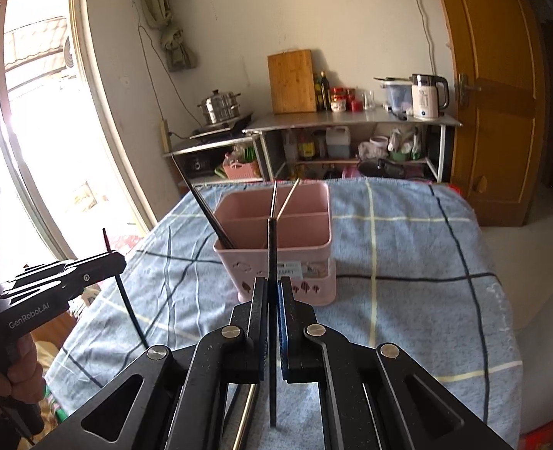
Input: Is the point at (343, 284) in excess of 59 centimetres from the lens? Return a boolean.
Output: false
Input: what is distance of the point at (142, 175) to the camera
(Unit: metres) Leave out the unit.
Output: 1.351
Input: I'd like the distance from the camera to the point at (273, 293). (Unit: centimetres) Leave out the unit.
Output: 11.8
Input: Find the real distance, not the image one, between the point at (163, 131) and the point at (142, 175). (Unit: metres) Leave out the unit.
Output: 0.338
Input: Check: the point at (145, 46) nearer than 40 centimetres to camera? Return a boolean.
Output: false
